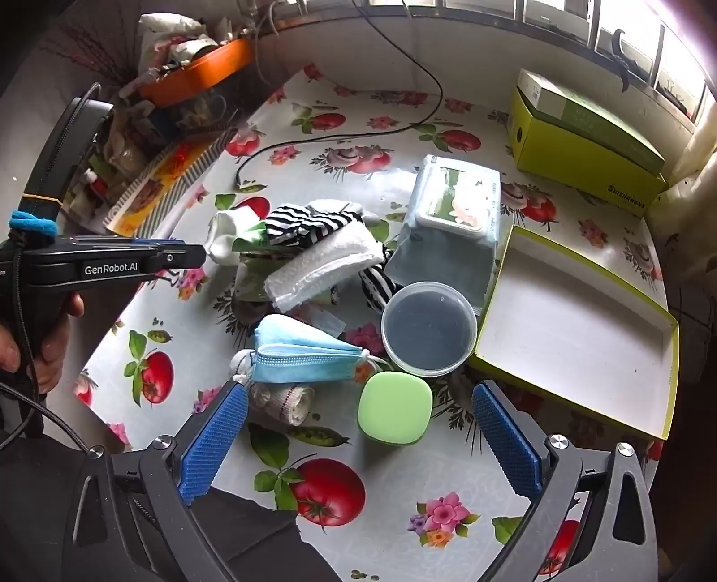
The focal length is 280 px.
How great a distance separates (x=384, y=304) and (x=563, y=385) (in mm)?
194

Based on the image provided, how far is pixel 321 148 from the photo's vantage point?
399 mm

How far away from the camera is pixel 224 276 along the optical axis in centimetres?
31.5

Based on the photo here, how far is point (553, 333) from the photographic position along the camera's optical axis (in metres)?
0.226

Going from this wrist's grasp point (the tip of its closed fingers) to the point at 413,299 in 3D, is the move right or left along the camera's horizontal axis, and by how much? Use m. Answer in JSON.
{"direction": "right", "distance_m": 0.040}

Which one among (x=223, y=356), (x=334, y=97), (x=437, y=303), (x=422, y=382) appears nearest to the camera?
(x=422, y=382)

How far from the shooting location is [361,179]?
0.349 metres

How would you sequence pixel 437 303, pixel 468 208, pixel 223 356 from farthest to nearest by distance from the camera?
pixel 223 356
pixel 468 208
pixel 437 303

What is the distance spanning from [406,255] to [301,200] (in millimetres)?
185

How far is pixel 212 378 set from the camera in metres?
0.260

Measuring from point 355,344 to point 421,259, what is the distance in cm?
9.8

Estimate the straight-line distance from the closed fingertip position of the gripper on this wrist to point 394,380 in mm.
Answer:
57

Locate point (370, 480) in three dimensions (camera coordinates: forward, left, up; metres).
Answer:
(0.202, -0.010, -0.151)

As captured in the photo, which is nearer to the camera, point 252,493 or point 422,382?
point 422,382

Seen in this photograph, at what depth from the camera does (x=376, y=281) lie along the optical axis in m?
0.233

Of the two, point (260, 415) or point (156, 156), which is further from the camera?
point (156, 156)

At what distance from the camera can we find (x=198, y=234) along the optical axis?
356mm

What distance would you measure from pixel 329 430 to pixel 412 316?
0.409 ft

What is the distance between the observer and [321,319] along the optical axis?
0.245 meters

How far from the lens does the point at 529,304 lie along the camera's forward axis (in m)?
0.243

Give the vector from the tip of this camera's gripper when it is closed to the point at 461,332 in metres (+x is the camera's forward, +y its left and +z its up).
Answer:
(0.058, -0.073, 0.016)

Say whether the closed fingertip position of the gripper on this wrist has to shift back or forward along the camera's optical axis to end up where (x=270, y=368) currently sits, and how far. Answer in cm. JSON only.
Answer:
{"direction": "forward", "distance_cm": 5.9}

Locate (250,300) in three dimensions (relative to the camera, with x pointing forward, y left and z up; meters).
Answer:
(0.273, 0.112, 0.004)

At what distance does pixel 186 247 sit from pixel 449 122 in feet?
1.530

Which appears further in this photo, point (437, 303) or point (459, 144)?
point (459, 144)

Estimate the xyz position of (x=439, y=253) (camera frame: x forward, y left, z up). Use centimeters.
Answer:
(22.9, -7.1, 4.4)

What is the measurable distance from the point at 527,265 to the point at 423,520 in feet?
0.906
